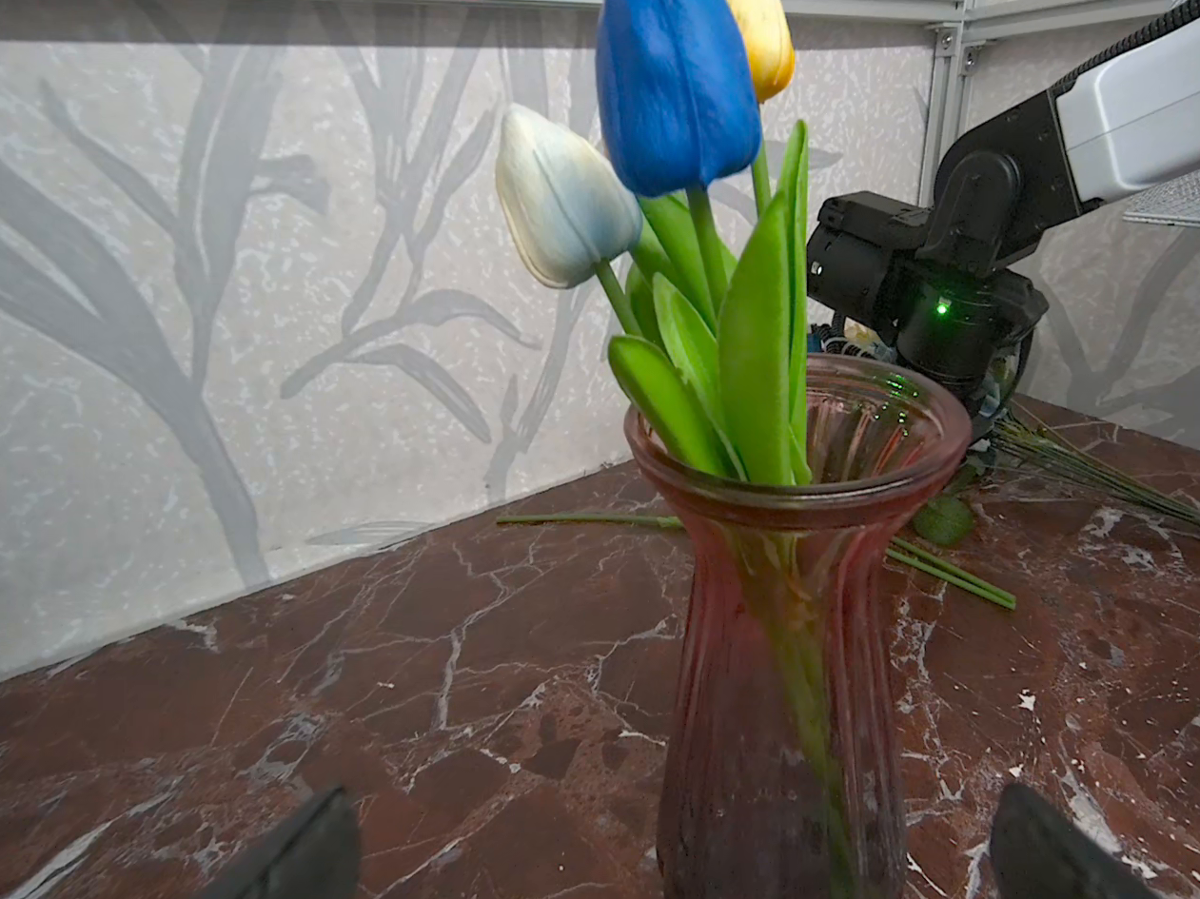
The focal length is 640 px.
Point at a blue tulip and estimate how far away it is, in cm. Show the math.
Pixel: (673, 76)
Edges: (597, 78), (744, 45)
Size in the image = √((744 - 597)² + (78 - 45)²) = 151 px
True size ≈ 2.8 cm
Depth = focal length × true size / size in the image = 640 × 2.8 / 151 = 11.9 cm
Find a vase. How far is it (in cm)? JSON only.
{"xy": [781, 810], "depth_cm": 21.5}
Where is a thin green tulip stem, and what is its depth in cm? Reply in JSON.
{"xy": [705, 243], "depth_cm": 14.4}
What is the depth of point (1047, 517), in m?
0.527
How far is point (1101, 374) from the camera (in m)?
0.725
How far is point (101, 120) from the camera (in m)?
0.396
